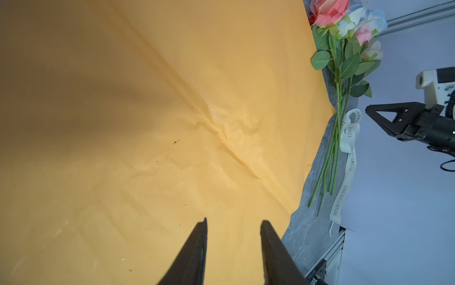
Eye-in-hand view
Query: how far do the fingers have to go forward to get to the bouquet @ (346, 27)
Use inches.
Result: Still 11.9 inches.
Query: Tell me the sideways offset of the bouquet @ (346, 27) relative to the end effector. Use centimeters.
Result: Estimate: 23.0 centimeters right.
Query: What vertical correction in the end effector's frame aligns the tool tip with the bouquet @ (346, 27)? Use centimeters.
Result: You'd move 13.2 centimeters up.
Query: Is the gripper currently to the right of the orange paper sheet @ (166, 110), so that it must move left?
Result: Yes
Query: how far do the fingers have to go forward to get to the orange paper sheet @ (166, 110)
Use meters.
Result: 0.088 meters in the pointing direction.
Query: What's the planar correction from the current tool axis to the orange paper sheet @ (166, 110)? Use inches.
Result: It's 2.3 inches left and 1.7 inches up.
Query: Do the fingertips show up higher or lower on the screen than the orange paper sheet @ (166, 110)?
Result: The fingertips are lower in the picture.
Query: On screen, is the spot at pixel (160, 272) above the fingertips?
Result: No.
